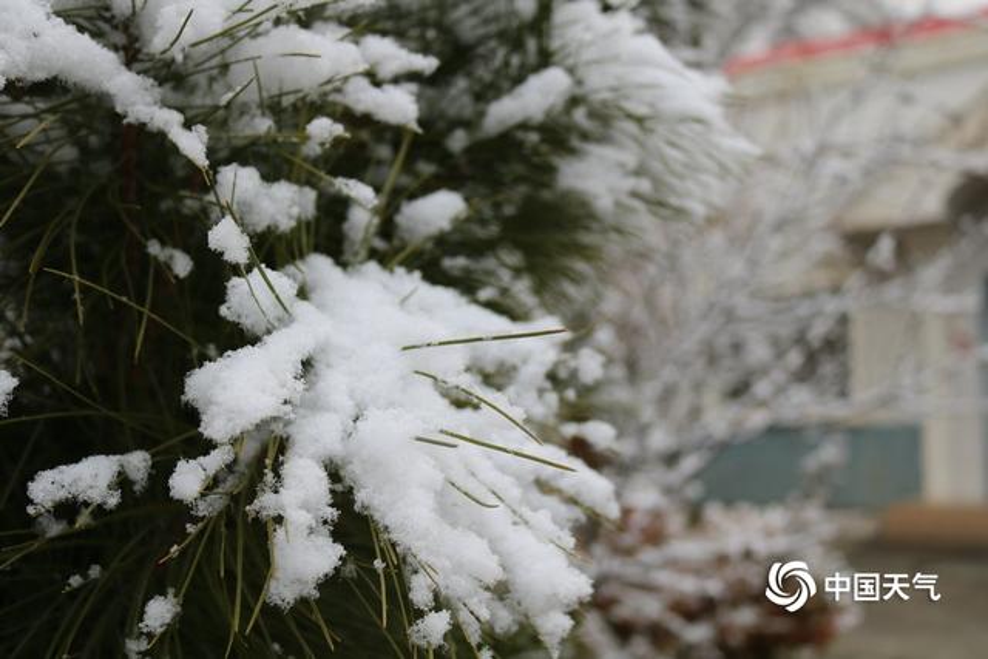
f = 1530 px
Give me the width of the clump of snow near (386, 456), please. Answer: 0.118 metres
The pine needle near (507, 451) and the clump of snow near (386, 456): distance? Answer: 0.038 metres
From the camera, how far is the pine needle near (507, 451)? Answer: 0.479 metres
